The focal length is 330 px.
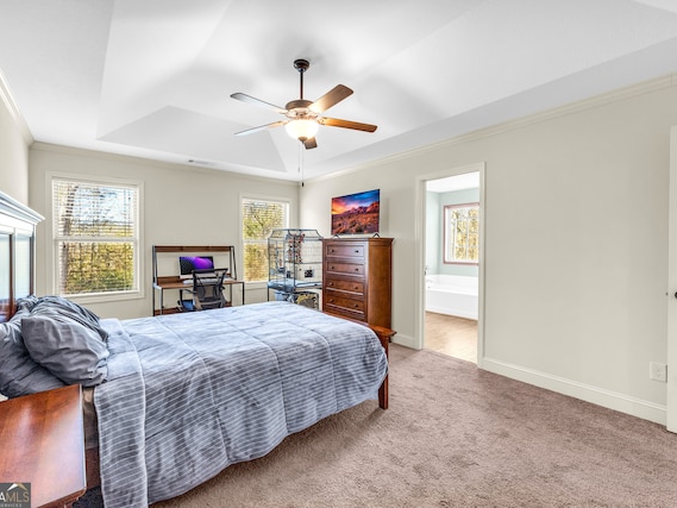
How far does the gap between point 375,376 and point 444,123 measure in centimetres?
245

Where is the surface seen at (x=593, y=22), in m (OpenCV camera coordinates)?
(1.57, -1.43, 2.07)

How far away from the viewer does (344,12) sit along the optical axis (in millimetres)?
2083

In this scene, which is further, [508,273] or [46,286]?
[46,286]

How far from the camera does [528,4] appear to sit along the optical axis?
2.04 metres

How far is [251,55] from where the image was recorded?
8.27 feet

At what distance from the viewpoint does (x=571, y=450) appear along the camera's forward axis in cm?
213

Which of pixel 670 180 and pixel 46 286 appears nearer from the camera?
pixel 670 180

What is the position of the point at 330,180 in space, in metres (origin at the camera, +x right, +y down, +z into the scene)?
(-0.14, -1.20, 5.43)

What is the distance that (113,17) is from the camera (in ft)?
6.36

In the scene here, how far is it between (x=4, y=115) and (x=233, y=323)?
2.50m

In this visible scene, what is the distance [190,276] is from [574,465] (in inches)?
181

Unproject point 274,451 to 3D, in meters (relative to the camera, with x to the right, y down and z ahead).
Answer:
(-0.40, 1.24, 2.08)

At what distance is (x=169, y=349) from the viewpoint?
6.49 feet

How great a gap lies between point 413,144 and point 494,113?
104cm

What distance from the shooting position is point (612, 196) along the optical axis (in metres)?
2.66

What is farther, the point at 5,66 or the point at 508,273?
the point at 508,273

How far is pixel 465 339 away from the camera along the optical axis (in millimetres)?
4603

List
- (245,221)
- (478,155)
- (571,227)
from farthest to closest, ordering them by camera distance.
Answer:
(245,221), (478,155), (571,227)

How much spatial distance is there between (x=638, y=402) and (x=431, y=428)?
1626 millimetres

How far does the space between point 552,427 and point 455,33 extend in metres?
2.86

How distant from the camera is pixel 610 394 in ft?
8.75

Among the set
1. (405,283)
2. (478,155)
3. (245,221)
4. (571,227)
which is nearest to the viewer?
(571,227)
